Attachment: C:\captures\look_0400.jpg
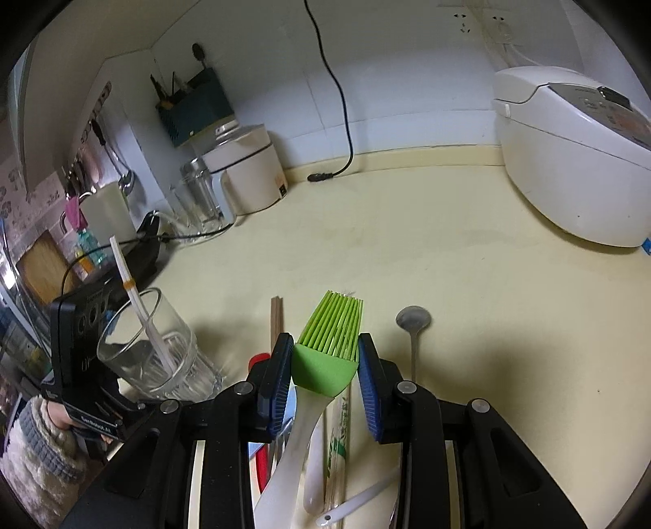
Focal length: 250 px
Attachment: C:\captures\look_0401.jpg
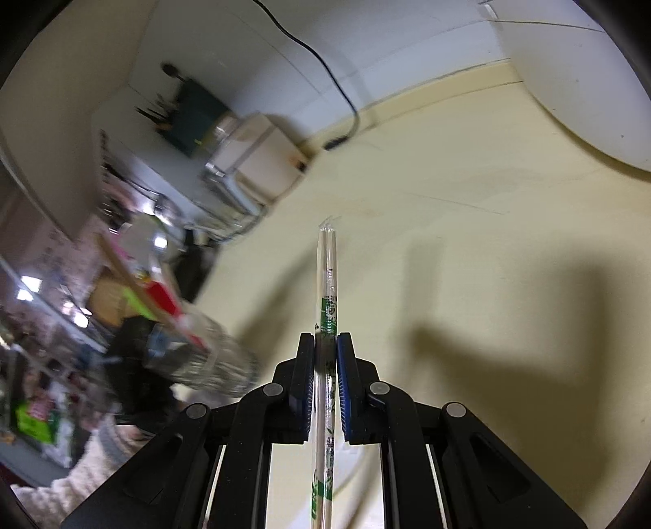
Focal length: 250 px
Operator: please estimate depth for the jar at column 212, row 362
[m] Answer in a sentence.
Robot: Relative to the camera, the jar at column 212, row 362 sits at a depth of 0.213 m.
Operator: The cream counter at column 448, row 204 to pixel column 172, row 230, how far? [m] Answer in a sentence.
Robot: Pixel column 172, row 230 lies at a distance from the cream counter at column 448, row 204 of about 0.934 m.
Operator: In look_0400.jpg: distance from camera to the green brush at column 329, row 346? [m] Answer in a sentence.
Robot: The green brush at column 329, row 346 appears at a camera distance of 0.112 m.
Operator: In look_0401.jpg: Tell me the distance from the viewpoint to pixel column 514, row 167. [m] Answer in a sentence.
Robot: Judging by eye, pixel column 514, row 167 is 0.171 m from the camera.
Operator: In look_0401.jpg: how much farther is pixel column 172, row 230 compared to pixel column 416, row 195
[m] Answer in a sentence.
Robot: The range offset of pixel column 172, row 230 beyond pixel column 416, row 195 is 0.578 m.
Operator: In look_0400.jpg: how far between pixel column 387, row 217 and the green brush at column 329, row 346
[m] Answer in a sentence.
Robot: The distance from pixel column 387, row 217 to the green brush at column 329, row 346 is 0.292 m.
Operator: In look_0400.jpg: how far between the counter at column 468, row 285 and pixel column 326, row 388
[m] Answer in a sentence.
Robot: Going straight from the counter at column 468, row 285 to pixel column 326, row 388 covers 0.182 m.
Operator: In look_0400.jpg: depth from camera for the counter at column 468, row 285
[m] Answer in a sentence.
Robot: Judging by eye, the counter at column 468, row 285 is 0.215 m from the camera.
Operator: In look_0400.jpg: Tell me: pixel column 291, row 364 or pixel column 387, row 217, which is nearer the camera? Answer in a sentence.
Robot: Looking at pixel column 291, row 364 and pixel column 387, row 217, the camera sits closer to pixel column 291, row 364.
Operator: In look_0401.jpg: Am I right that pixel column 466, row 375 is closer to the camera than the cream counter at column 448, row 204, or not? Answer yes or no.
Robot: yes
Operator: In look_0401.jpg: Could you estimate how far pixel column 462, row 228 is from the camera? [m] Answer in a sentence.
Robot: In camera coordinates, pixel column 462, row 228 has a depth of 0.185 m.
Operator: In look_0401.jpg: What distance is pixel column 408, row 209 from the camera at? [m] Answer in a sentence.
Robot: The distance between the lens and pixel column 408, row 209 is 0.247 m.
